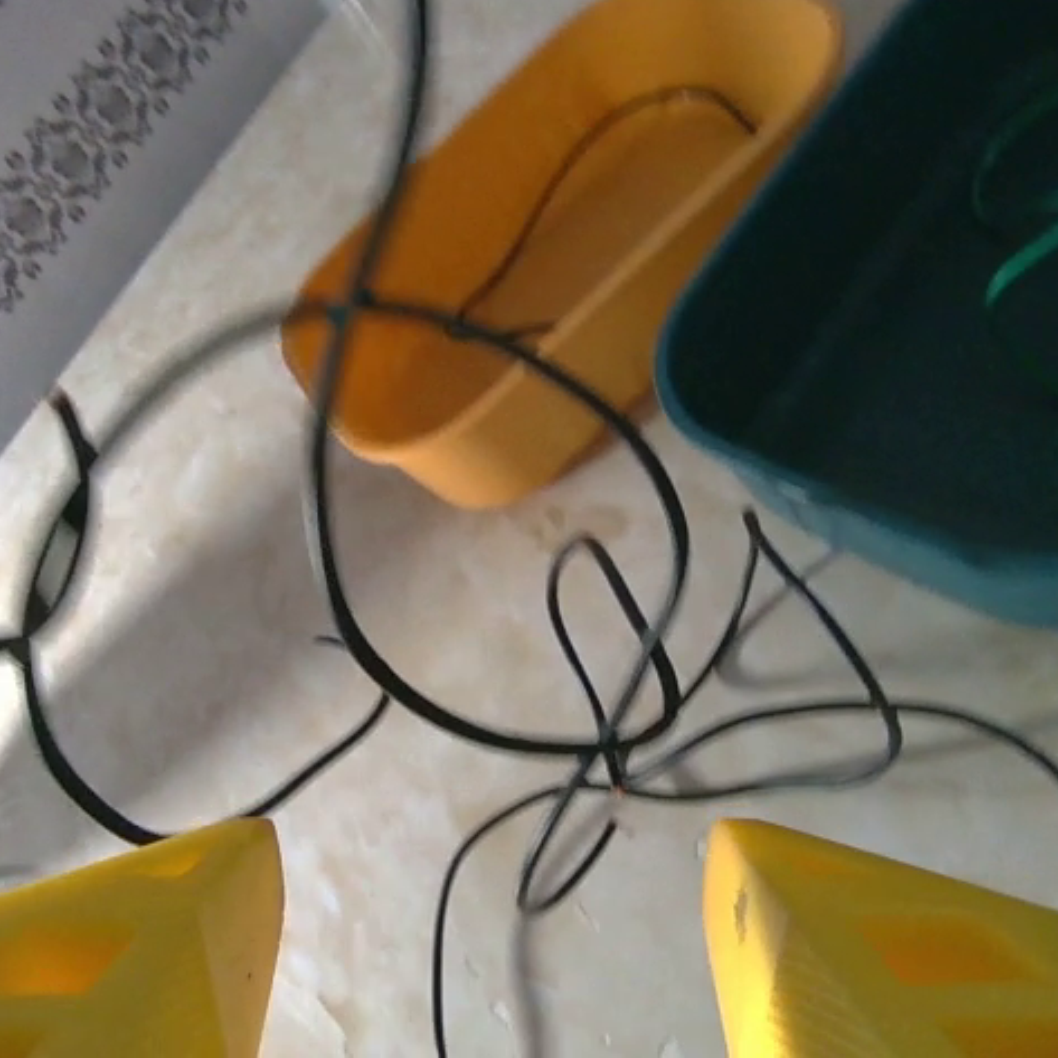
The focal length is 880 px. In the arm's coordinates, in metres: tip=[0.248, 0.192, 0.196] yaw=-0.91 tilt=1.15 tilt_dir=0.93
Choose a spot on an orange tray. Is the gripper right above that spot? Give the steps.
Orange tray: pixel (435, 408)
Where the gripper would land: (855, 1029)
Gap right in the image ≈ -0.127 m
Gap up in the image ≈ 0.266 m
Image right, in the arm's axes = (cos(yaw), sin(yaw)) = (cos(-0.91), sin(-0.91)) = (0.614, -0.790)
Image up, in the arm's axes = (-sin(yaw), cos(yaw)) = (0.790, 0.614)
Move = gap right × image right + gap up × image up = -0.127 × (0.614, -0.790) + 0.266 × (0.790, 0.614) = (0.132, 0.264) m
Target = tip + move = (0.248, 0.192) + (0.132, 0.264) = (0.380, 0.456) m
Length of the move = √(0.132² + 0.264²) = 0.295 m
Lined up (within 0.02 m)? 0.295 ≥ 0.02, so no
